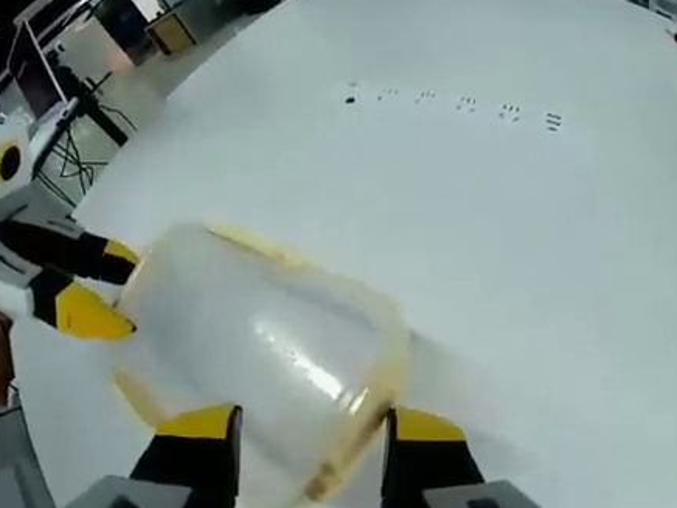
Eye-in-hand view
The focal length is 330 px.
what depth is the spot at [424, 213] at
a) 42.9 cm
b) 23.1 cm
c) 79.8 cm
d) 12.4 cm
b)
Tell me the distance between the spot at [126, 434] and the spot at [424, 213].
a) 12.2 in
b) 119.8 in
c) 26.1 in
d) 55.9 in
a)
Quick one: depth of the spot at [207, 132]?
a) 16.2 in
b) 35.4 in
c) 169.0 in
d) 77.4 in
a)
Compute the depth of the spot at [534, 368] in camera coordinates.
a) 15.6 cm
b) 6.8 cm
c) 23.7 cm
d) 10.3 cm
a)
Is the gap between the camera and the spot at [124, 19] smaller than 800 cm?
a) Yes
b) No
a)
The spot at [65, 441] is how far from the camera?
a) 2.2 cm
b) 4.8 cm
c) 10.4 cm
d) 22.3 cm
d)
